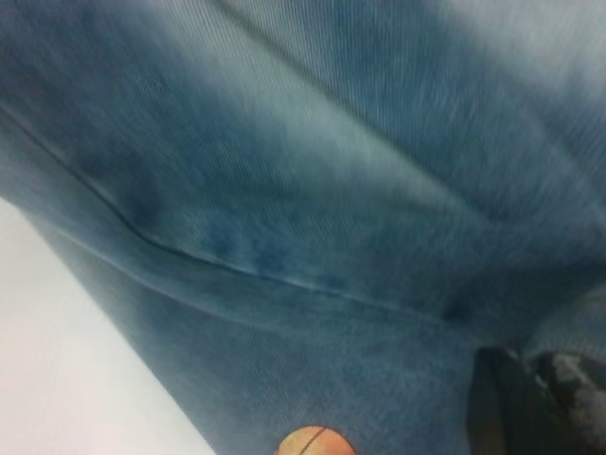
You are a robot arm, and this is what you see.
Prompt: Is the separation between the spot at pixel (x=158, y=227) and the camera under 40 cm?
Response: yes

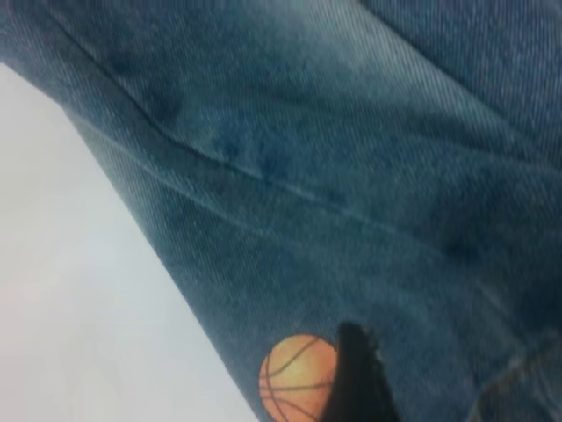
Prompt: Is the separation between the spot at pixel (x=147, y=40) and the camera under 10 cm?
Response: no

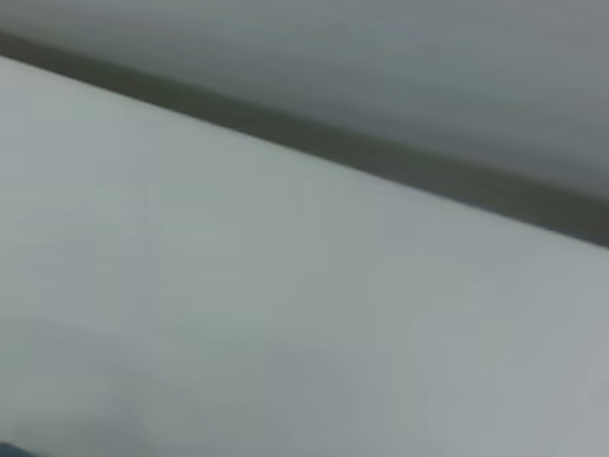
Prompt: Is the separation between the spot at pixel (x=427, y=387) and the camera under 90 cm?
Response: yes

